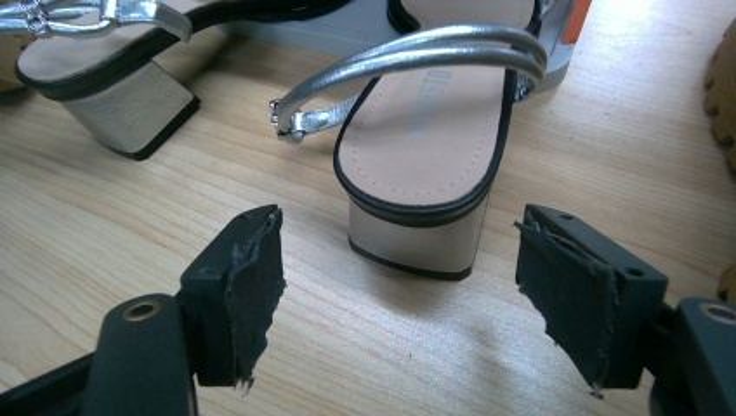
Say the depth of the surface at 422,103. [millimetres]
around 131 millimetres
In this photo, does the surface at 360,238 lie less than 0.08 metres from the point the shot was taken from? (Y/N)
N
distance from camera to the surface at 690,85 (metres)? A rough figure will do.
around 0.19 metres
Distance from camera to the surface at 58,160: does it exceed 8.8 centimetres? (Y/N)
Y
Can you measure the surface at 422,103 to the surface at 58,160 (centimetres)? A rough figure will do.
around 21 centimetres
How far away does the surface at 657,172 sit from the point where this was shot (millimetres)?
around 162 millimetres
